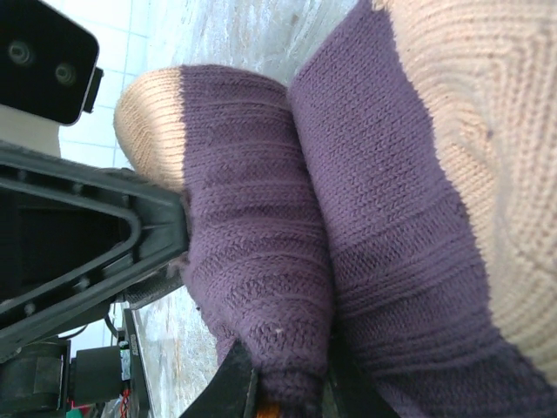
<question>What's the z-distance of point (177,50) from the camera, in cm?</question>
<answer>about 32.5cm</answer>
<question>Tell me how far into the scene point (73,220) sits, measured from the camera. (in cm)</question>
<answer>about 13.0cm</answer>
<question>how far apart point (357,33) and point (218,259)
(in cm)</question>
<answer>about 6.8cm</answer>
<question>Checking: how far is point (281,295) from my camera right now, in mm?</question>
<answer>about 76mm</answer>
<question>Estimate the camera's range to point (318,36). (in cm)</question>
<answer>about 11.9cm</answer>
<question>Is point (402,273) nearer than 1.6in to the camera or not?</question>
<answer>no</answer>
